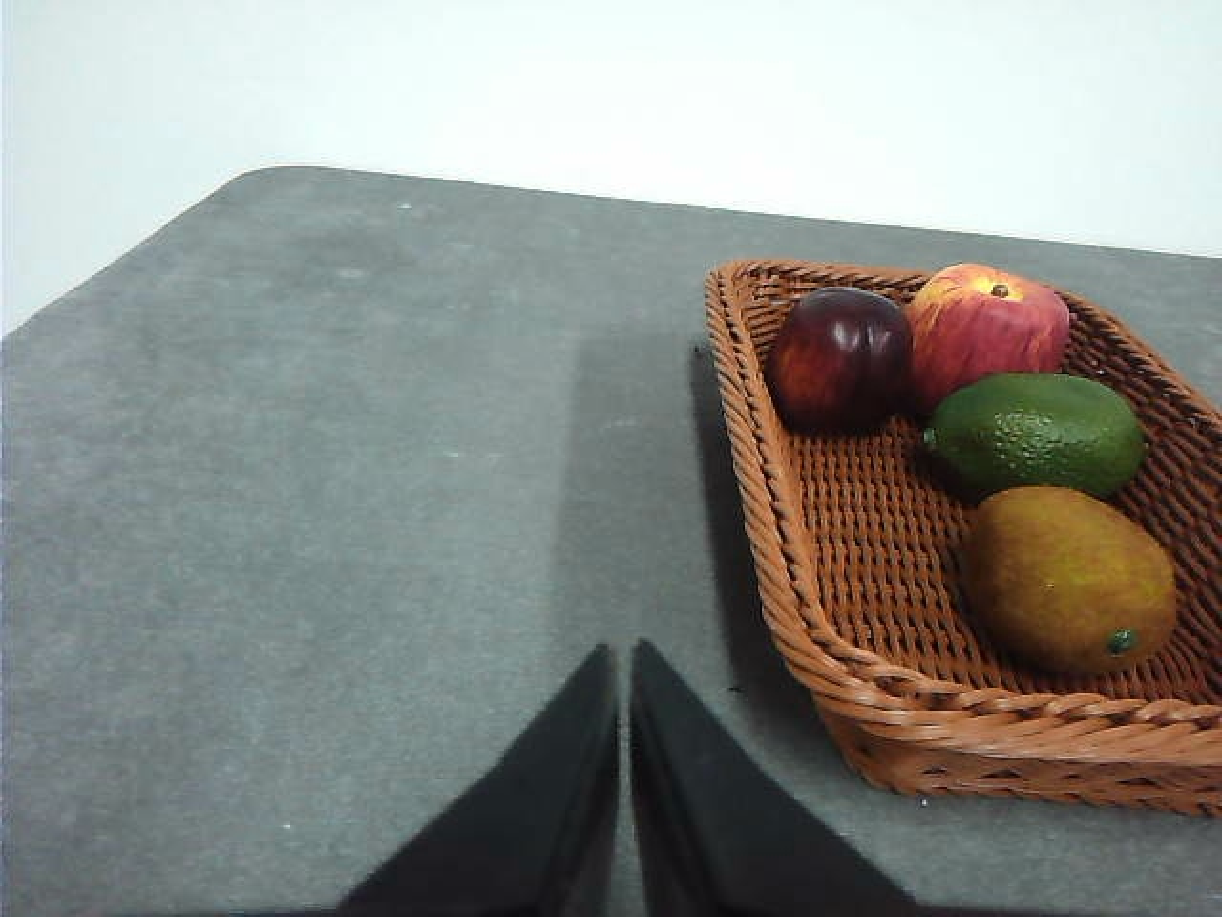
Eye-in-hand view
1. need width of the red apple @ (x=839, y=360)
approximately 6.0 cm
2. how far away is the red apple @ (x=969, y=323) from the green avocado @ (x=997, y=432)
approximately 6.1 cm
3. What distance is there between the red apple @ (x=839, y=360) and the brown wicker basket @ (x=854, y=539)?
approximately 8.1 cm
